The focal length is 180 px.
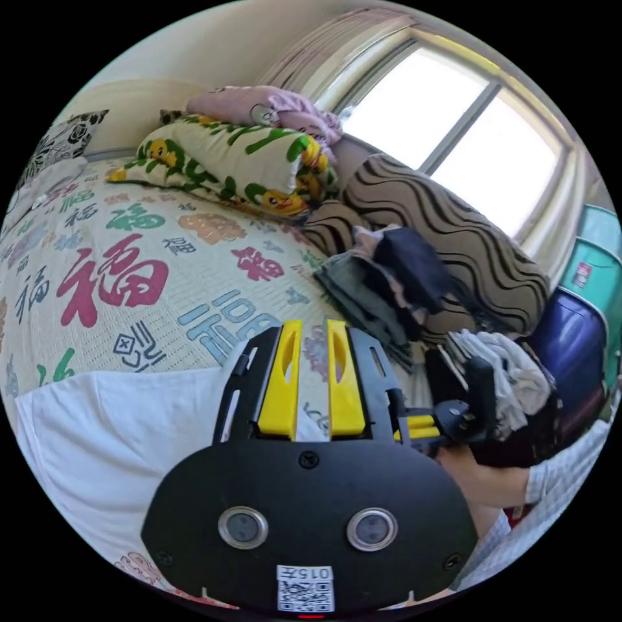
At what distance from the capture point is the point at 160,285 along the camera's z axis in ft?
0.830

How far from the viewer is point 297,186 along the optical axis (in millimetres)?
696

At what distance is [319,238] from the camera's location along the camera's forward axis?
2.511ft

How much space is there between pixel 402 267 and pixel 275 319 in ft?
1.056

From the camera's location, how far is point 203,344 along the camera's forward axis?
0.243 metres

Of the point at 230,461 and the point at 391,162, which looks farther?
the point at 391,162

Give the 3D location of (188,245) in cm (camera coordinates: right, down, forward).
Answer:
(-30.0, -17.3, 35.6)

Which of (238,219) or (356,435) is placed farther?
(238,219)

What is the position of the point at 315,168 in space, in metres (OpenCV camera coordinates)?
(0.012, -0.649, 0.636)

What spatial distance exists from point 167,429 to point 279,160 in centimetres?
73.0

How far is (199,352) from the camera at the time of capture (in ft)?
0.764

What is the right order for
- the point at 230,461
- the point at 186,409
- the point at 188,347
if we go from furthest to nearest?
the point at 188,347
the point at 186,409
the point at 230,461

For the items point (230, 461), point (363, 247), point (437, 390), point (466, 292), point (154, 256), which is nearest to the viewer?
point (230, 461)

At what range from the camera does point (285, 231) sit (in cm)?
72.0

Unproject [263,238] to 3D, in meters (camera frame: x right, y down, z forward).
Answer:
(-0.168, -0.266, 0.571)

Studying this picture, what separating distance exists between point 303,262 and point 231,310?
14.28 inches

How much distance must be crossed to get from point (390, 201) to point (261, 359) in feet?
2.773

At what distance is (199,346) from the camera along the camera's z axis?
0.779 feet

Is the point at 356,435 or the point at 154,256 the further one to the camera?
the point at 154,256

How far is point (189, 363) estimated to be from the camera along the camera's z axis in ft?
0.700

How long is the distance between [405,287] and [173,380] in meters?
0.518

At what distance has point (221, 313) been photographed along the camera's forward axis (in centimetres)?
29.9
